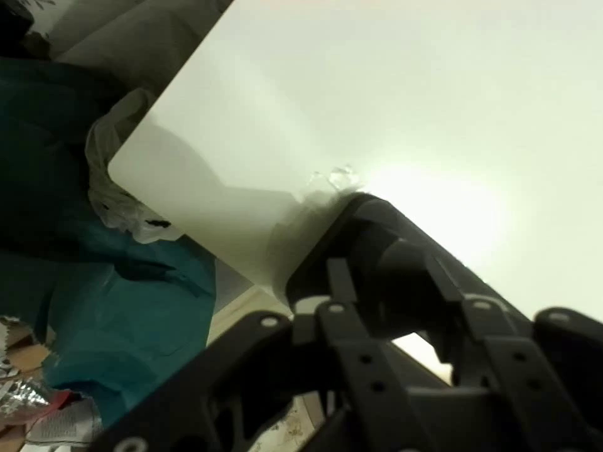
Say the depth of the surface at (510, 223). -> 20.9cm
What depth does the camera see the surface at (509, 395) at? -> 8.6cm
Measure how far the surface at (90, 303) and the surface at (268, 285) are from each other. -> 12.9cm
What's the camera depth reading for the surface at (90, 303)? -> 27.4cm
